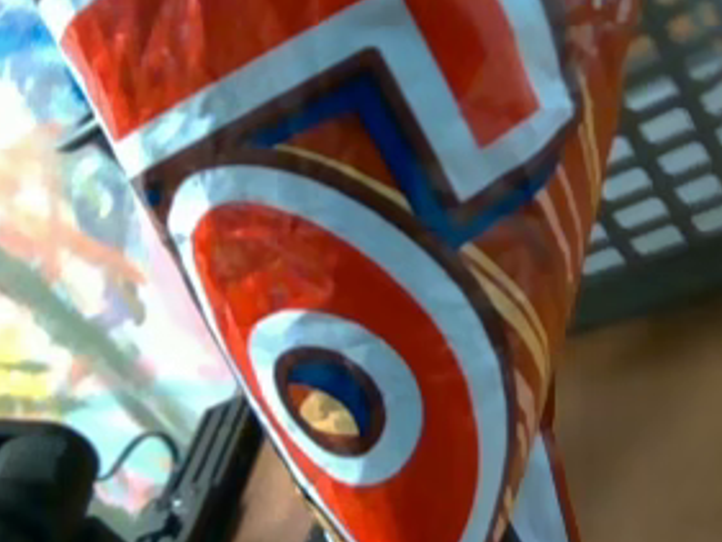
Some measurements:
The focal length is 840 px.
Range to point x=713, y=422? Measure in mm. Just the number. 417
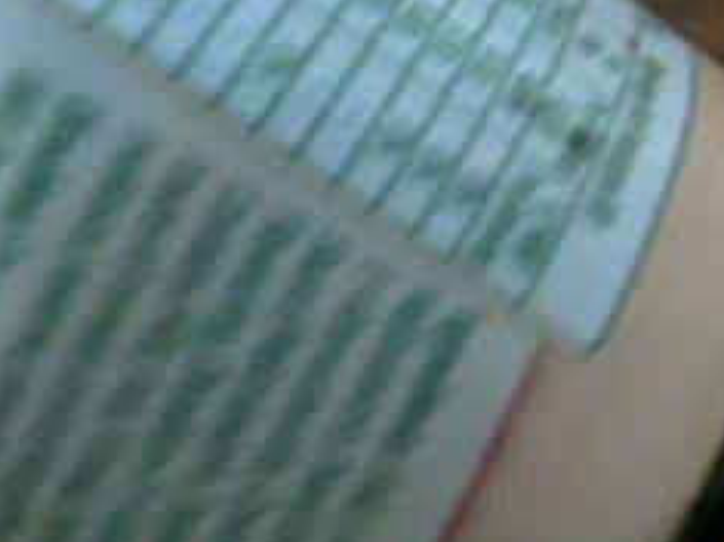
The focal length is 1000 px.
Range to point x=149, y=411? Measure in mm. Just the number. 55
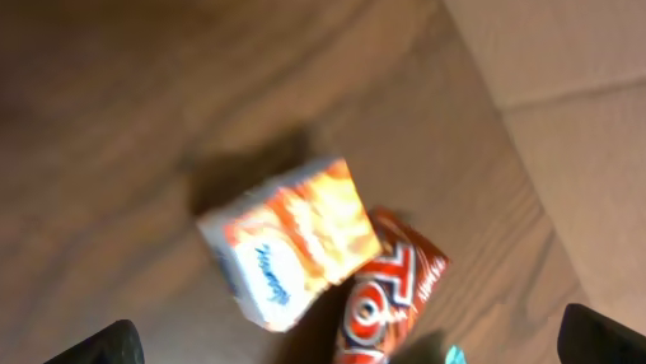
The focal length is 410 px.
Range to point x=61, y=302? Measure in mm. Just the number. 166
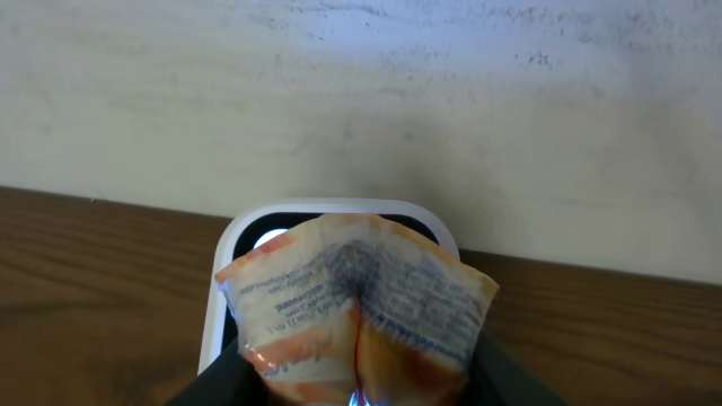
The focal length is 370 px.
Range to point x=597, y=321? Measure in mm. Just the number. 203
